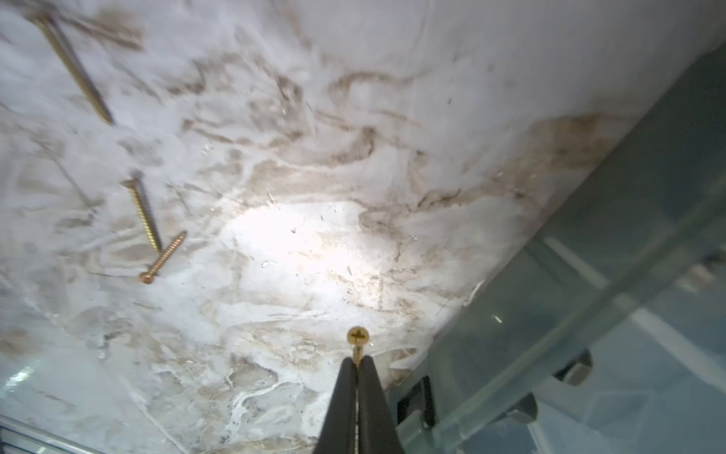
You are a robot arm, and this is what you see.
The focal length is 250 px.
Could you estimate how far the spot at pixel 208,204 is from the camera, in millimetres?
126 millimetres
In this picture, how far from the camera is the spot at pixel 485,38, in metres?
0.090 metres
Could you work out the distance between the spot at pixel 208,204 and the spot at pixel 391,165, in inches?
3.6 inches
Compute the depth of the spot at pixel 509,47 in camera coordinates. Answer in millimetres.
91 millimetres
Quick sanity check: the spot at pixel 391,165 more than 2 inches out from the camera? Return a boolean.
true
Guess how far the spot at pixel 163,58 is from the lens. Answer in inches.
4.0 inches
